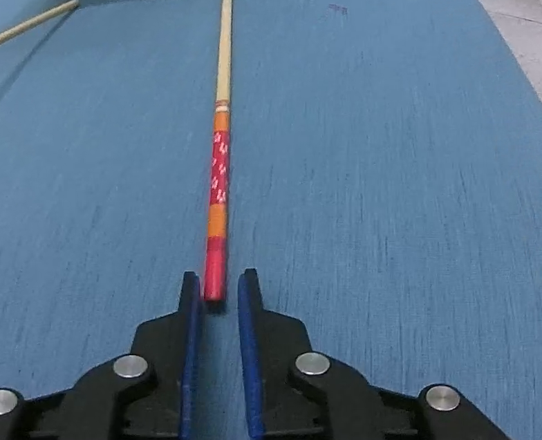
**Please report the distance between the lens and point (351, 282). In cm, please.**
approx. 12.9 centimetres

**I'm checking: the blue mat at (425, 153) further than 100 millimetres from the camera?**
yes

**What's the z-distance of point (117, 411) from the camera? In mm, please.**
approx. 66 millimetres

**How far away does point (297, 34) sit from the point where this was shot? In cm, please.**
approx. 20.4 centimetres

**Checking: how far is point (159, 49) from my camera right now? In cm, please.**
approx. 20.6 centimetres

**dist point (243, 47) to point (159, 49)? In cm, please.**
approx. 4.6 centimetres

